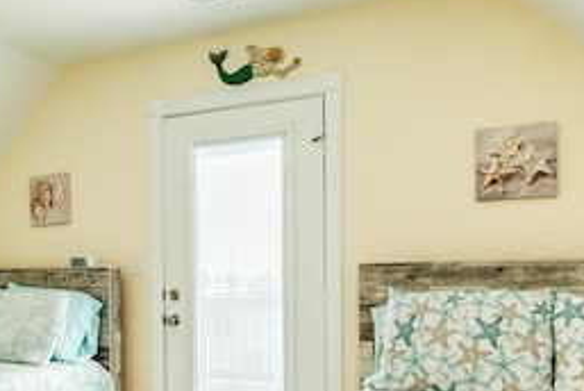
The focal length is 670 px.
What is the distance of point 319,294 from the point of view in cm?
309

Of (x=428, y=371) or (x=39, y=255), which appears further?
(x=39, y=255)

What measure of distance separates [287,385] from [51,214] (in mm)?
1662

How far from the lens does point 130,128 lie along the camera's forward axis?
3531 mm

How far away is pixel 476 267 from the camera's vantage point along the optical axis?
2798 mm

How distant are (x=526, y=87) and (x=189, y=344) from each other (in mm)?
1890

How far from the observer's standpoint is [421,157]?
3.03 m

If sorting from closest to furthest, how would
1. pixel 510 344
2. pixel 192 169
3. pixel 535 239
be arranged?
1. pixel 510 344
2. pixel 535 239
3. pixel 192 169

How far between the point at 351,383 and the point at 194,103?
156 cm

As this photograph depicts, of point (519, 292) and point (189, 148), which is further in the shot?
point (189, 148)

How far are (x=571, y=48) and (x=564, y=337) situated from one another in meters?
1.18

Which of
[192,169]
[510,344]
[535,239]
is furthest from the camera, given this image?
[192,169]

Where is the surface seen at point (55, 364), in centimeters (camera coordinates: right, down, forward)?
(-113, 81, 299)

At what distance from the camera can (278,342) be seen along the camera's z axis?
3154mm

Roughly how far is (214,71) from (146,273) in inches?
42.5

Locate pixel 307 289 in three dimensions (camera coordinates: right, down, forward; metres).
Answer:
(0.06, 0.45, 3.11)

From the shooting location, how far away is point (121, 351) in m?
3.41

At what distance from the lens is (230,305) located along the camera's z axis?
3.26 meters

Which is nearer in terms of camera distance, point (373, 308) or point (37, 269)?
point (373, 308)

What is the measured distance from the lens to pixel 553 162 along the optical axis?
9.29 feet

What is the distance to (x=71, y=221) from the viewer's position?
11.8 feet

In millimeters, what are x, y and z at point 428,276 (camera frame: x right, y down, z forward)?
(544, 347, 2857)

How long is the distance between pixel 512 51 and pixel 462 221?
27.8 inches
